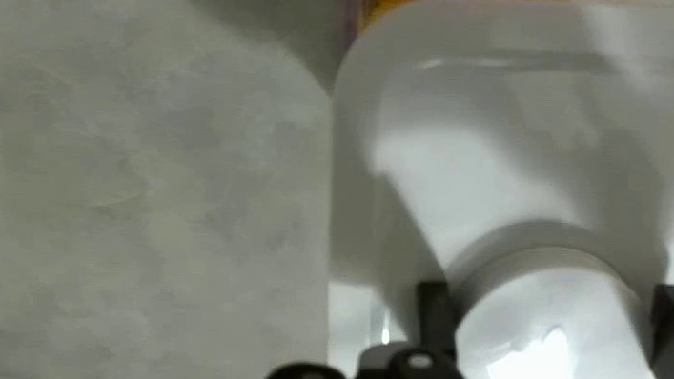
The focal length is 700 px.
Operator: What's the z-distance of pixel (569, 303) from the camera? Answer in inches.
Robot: 6.1
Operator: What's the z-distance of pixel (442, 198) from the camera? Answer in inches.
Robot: 6.5
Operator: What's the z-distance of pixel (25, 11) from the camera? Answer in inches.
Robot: 14.6
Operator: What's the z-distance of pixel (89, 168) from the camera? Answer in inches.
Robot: 16.0
